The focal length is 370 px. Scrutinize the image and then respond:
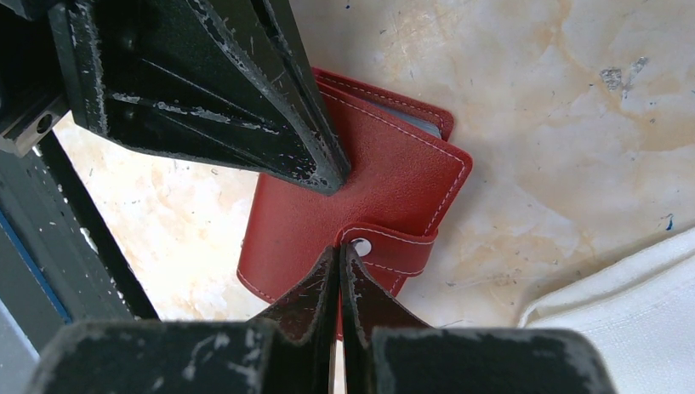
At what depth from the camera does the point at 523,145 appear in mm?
139

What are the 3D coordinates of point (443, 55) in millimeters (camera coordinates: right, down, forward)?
(36, -53, 138)

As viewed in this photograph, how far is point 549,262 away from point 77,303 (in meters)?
0.294

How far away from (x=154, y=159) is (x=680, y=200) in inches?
9.16

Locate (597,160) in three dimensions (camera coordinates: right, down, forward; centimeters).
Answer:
(9.2, -1.3, 13.3)

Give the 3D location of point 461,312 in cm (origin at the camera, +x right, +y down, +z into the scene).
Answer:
(5.3, 5.4, 17.1)

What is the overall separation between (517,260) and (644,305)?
0.045 meters

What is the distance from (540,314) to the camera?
149 mm

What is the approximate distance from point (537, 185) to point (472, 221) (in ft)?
0.095

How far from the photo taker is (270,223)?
6.54 inches

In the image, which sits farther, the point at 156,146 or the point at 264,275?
the point at 264,275

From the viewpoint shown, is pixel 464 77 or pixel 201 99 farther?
pixel 464 77

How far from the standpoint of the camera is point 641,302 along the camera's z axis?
134mm

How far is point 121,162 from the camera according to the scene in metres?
0.203

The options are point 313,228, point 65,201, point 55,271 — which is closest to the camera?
point 313,228

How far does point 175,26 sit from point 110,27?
0.015 metres

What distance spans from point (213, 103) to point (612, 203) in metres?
0.146

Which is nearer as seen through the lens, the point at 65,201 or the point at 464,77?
the point at 464,77

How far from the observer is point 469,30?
5.21 inches

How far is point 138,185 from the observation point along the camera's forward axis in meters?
0.205

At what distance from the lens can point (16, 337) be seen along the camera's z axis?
0.286 metres

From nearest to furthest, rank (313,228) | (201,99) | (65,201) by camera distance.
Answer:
(201,99), (313,228), (65,201)

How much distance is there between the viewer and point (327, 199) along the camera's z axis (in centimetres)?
15.3
